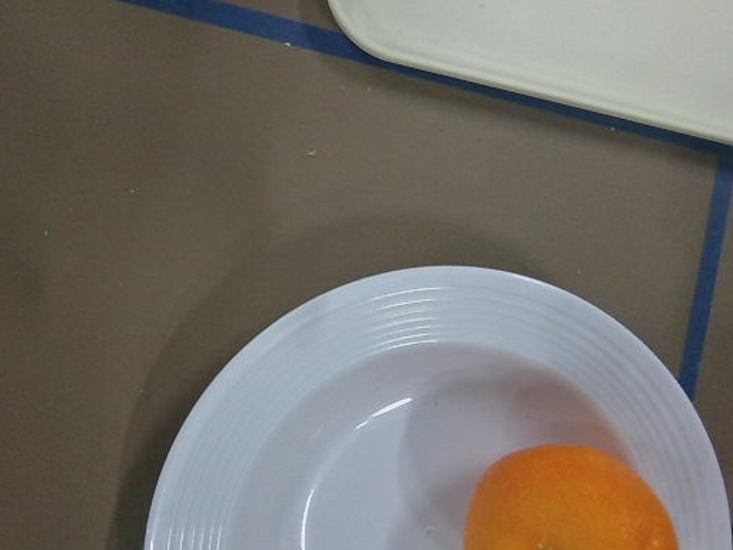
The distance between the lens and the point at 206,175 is 0.265 meters.
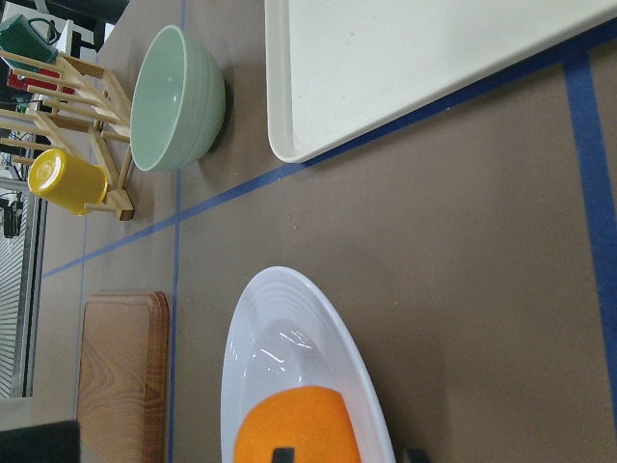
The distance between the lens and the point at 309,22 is 0.323 meters.
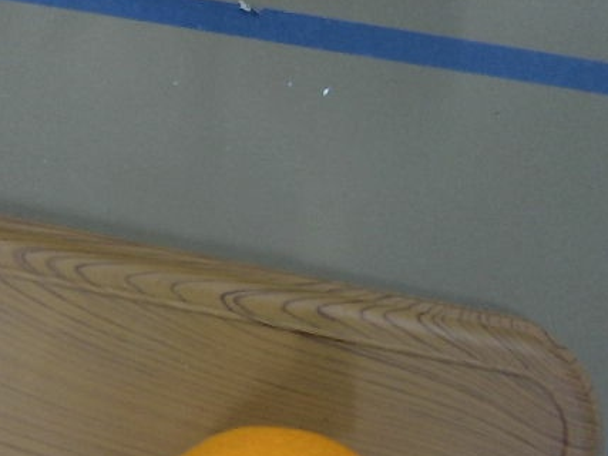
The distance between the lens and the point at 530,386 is 0.185 meters.
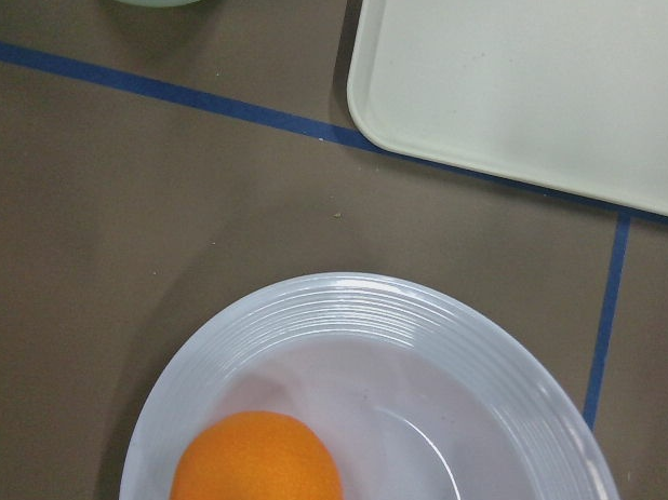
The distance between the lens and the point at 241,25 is 0.300 meters.
